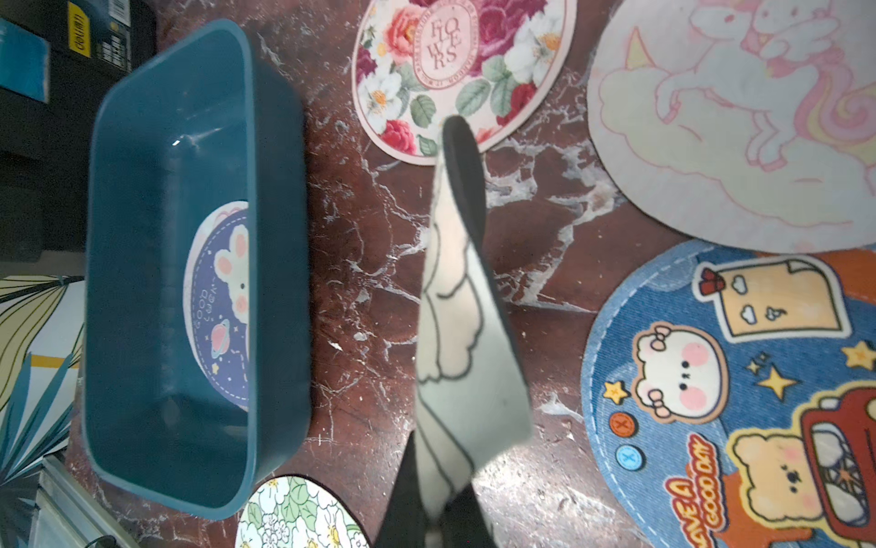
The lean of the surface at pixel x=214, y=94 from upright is 10 deg.
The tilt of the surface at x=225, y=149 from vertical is 90 deg.
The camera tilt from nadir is 22 deg.
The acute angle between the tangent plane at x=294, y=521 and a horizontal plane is 1 deg.
